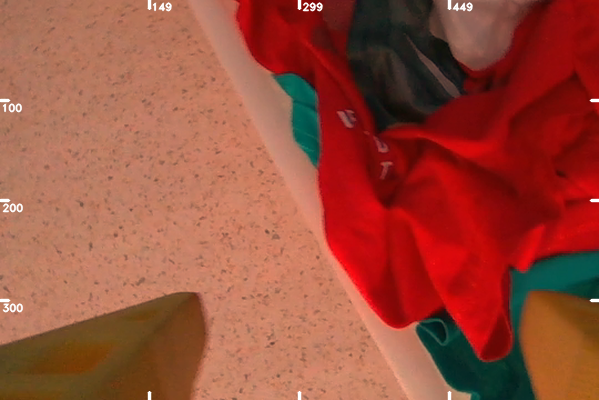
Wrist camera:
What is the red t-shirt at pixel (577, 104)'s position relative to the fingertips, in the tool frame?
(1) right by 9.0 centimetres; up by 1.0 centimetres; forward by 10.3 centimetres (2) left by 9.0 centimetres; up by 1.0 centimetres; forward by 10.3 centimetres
1
